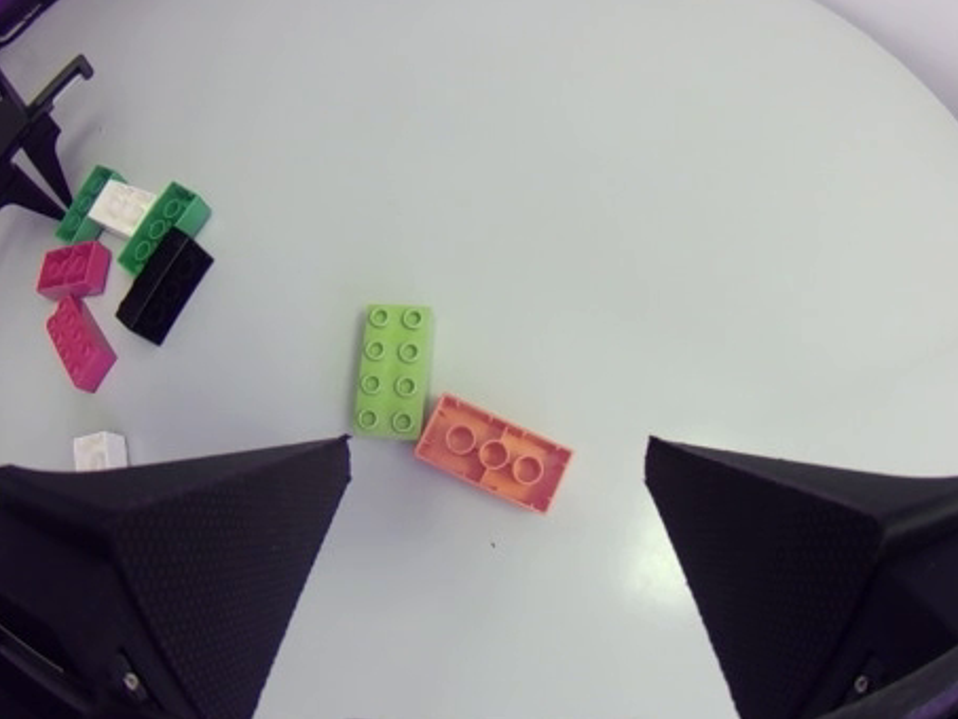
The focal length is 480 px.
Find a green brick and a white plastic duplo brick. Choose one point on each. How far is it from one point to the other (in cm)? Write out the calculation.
Green brick: pixel (398, 328), depth ≈ 22.0 cm
White plastic duplo brick: pixel (102, 447), depth ≈ 18.9 cm
Difference across the image ≈ 18.3 cm
Depth difference = 22.0 - 18.9 = 3.1 cm
Total distance = √(difference across the image² + depth difference²) = √(18.3² + 3.1²) = 18.6 cm
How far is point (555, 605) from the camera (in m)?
0.199
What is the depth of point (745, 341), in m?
0.244
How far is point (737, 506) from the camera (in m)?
0.072
